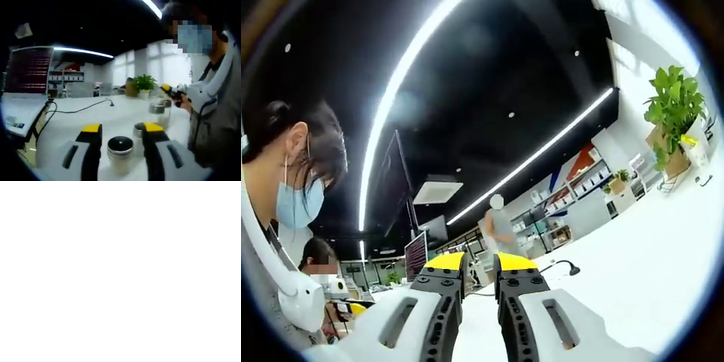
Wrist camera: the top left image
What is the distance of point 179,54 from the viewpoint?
1.901 metres

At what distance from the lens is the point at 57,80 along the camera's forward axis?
355.4cm

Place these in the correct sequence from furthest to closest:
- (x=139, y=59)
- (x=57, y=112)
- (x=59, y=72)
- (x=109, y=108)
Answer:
(x=59, y=72)
(x=139, y=59)
(x=109, y=108)
(x=57, y=112)

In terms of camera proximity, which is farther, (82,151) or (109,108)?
(109,108)

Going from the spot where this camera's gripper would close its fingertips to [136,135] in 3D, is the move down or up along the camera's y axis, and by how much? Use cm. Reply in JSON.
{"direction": "down", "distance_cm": 5.5}

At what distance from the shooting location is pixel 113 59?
15.488 ft

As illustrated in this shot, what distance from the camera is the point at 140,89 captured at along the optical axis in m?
1.169

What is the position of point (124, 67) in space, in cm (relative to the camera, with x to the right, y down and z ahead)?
(13.8, -113.1, 396.7)

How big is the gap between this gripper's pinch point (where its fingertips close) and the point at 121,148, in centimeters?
4.9

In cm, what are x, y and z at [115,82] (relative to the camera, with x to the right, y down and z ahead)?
(-39.7, -44.1, 459.8)

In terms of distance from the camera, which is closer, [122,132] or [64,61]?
[122,132]

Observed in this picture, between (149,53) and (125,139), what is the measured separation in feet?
10.748

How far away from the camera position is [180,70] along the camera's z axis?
6.403 feet

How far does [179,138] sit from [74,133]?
1.281ft

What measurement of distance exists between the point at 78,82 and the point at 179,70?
2858mm

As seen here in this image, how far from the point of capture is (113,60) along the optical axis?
15.498 feet

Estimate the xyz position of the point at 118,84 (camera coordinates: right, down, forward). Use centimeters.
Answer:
(-18.8, -29.3, 438.6)

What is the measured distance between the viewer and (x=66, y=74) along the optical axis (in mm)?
3974

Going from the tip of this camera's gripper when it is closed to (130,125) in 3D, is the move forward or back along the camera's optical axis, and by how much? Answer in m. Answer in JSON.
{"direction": "forward", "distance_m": 0.217}

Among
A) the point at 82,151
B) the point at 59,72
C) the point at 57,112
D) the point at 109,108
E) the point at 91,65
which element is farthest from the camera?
the point at 91,65

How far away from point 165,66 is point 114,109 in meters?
2.564

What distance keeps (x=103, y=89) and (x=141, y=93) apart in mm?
2036

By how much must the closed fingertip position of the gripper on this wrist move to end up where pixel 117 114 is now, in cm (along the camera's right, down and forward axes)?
(-2.6, 10.8, 35.0)

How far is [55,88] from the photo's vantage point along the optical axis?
3495 millimetres

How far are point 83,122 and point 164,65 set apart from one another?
2.848m

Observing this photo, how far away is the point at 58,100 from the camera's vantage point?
27.52 inches

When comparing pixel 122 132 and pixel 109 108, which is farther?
pixel 109 108
